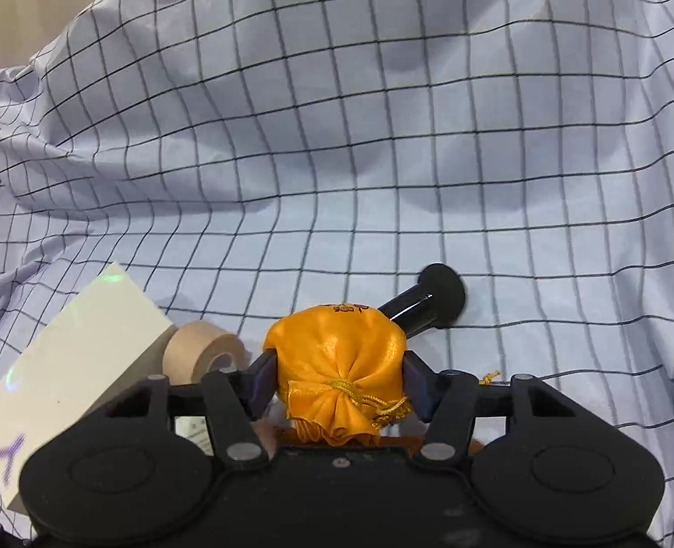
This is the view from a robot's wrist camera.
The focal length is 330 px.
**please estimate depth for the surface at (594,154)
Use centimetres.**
18.8

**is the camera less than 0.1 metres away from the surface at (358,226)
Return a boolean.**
false

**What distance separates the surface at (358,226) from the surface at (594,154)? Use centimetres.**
20.6

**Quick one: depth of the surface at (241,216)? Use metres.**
0.295

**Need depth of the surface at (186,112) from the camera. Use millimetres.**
241

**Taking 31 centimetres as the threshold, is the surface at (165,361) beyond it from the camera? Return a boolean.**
false

